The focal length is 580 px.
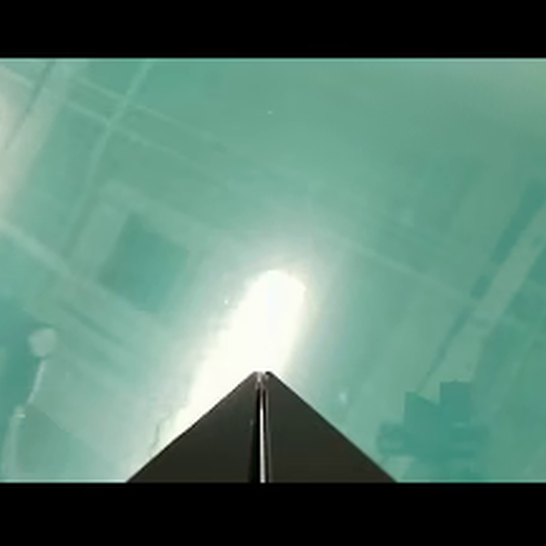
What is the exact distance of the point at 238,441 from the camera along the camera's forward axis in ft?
0.388

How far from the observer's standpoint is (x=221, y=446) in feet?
0.374

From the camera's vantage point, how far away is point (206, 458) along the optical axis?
0.108m

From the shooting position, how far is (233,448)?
11.4cm

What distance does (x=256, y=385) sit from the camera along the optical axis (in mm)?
154

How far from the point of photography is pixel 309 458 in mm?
110

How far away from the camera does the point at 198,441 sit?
11.7 cm

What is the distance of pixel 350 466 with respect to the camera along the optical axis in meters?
0.108

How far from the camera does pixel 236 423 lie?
0.414 feet
